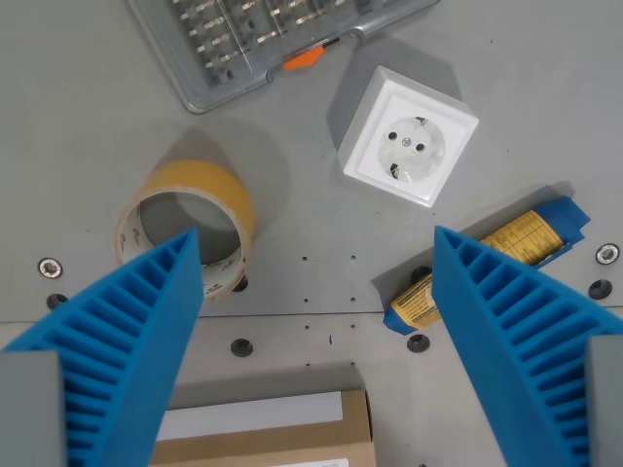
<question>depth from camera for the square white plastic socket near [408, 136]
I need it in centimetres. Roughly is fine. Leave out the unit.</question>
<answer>36</answer>
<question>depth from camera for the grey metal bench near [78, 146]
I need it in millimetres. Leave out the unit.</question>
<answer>395</answer>
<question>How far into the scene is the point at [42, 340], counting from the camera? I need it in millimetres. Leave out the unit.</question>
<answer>98</answer>
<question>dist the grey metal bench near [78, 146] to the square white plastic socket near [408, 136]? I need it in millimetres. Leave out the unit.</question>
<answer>217</answer>
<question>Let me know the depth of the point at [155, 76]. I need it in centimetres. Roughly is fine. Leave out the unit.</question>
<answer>38</answer>
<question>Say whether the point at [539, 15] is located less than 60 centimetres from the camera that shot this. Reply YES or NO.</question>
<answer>YES</answer>
